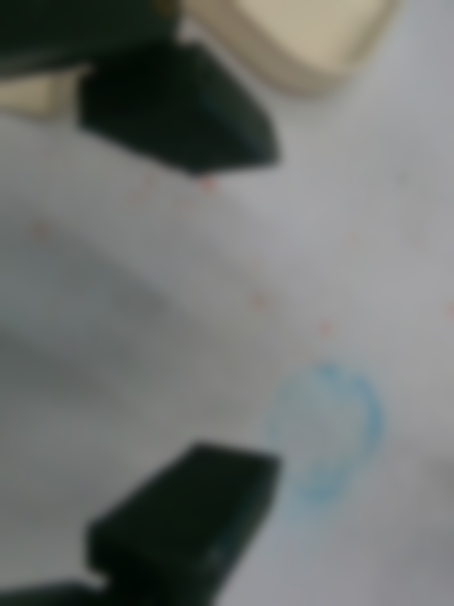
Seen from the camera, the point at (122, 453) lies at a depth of 123 millimeters.
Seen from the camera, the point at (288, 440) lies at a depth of 145 millimeters.
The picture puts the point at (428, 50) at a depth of 209 millimeters.
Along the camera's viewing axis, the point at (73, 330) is 122 millimeters out.
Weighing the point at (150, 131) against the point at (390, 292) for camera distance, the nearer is the point at (150, 131).
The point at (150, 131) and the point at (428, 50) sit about 199 millimeters from each other.
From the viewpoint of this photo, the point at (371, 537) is 152 millimeters away.
